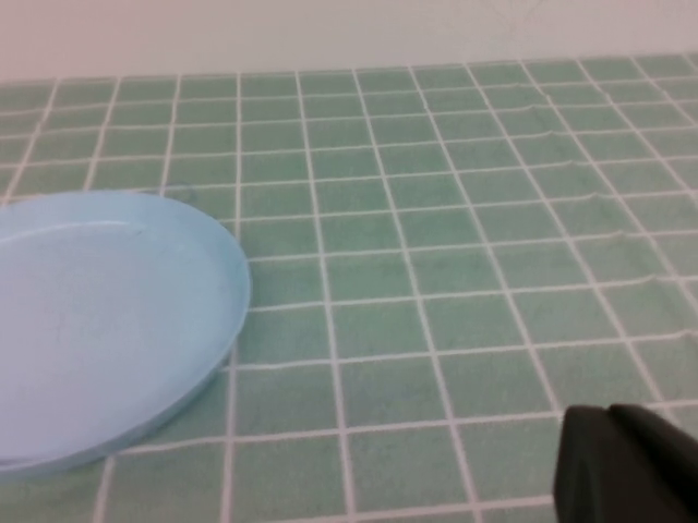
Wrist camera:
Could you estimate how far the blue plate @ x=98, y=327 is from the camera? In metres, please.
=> Maybe 0.332 metres.
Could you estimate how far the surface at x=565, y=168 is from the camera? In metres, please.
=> Maybe 0.457 metres.
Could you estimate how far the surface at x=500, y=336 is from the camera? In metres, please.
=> Maybe 0.335 metres.
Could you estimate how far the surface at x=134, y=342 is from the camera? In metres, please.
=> Maybe 0.324 metres.
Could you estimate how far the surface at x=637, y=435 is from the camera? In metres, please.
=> Maybe 0.099 metres.
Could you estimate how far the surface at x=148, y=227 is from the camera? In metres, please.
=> Maybe 0.390 metres.
